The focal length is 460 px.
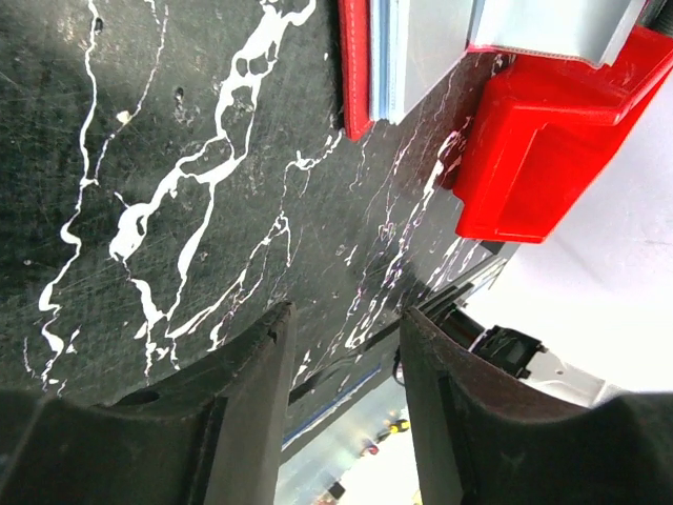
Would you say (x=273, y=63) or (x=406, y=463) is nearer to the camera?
(x=273, y=63)

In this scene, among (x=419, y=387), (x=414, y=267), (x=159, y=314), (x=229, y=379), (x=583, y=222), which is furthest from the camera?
(x=583, y=222)

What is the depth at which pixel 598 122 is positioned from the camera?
0.834 feet

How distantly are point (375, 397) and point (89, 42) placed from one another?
63.1cm

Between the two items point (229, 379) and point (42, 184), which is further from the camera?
point (42, 184)

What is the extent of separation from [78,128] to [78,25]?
0.024 m

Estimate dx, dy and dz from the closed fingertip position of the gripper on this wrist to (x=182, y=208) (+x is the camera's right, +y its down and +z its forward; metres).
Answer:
(-0.054, -0.034, 0.004)

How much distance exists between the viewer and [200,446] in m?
0.061

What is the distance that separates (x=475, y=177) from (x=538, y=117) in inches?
2.39

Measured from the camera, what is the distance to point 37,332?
0.137 meters

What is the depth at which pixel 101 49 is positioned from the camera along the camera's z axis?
104mm

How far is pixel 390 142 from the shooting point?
0.774 feet

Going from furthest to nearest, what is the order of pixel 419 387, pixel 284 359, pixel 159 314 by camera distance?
pixel 159 314 > pixel 284 359 > pixel 419 387

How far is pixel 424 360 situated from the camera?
99 millimetres

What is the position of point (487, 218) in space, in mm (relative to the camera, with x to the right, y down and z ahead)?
(110, -25, 328)

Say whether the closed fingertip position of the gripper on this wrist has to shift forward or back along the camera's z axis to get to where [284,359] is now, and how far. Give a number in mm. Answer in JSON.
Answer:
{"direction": "back", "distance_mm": 20}

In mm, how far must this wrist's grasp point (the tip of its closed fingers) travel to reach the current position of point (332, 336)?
211

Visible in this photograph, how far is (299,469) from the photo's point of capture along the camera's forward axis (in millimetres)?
553

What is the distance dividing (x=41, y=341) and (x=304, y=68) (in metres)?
0.121

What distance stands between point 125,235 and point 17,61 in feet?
0.191

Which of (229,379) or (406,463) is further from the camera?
(406,463)

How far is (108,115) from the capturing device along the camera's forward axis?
4.51 inches

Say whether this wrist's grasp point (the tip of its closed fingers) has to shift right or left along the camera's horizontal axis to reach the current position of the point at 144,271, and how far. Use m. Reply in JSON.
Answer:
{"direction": "left", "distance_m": 0.068}

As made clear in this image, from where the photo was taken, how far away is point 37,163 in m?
0.109

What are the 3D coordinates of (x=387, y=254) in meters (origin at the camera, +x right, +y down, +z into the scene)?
(0.038, 0.001, 0.337)

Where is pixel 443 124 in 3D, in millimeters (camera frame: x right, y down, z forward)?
(65, -77, 273)

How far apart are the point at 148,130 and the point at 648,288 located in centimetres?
83.2
